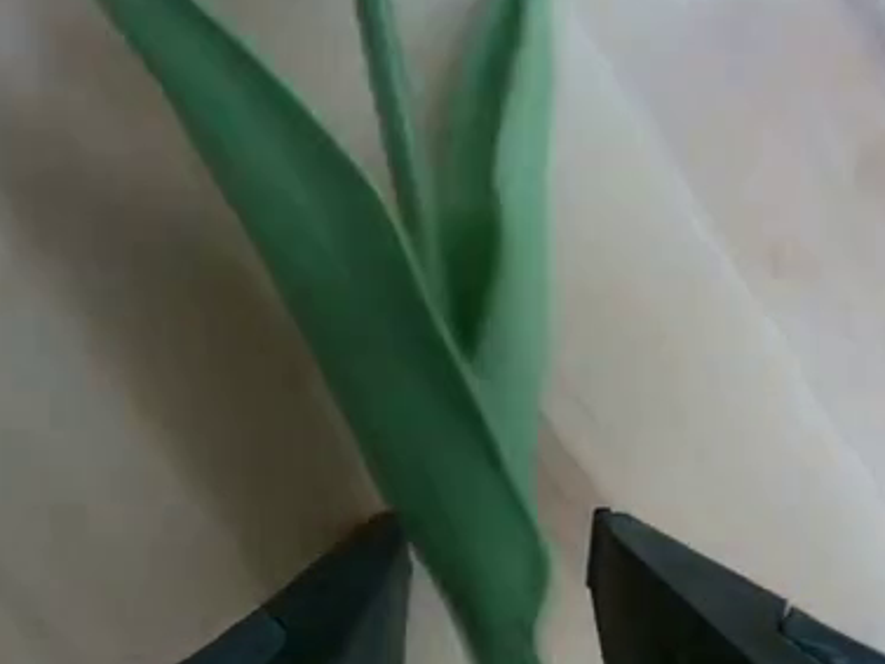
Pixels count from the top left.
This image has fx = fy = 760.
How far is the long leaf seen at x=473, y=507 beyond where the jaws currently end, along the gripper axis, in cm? 0.5 cm.
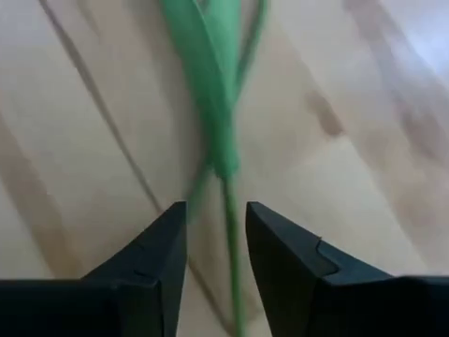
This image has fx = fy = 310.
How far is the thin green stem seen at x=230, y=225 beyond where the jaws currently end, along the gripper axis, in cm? 0.7 cm.
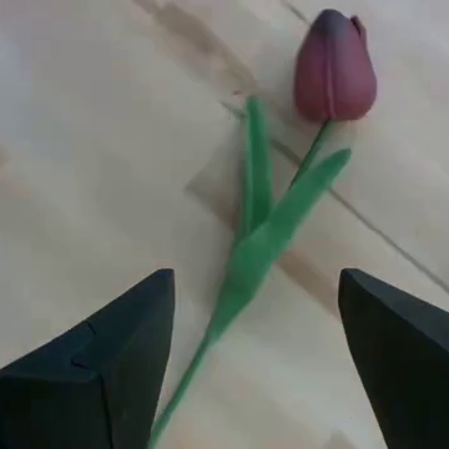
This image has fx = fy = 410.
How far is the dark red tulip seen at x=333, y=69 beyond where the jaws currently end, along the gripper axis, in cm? 8.5 cm.
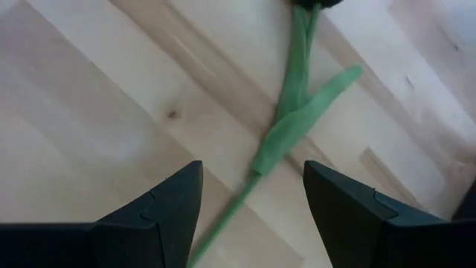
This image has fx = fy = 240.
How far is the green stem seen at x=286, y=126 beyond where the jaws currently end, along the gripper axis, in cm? 5.1 cm.
